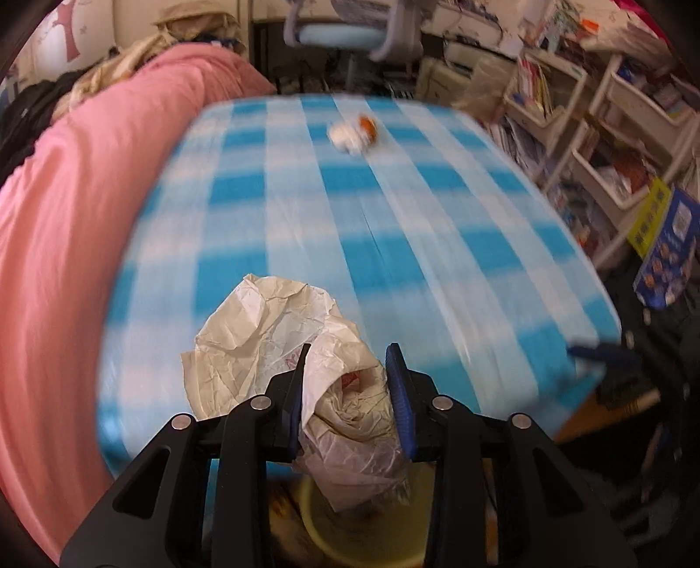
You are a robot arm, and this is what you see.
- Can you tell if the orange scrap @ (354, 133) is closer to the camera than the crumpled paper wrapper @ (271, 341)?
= No
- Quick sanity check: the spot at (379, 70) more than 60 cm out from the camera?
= Yes
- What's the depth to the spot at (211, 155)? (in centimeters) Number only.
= 26.4
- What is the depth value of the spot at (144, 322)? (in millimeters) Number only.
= 150
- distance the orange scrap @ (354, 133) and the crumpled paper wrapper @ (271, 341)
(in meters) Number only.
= 0.277
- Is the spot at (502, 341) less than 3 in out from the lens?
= No
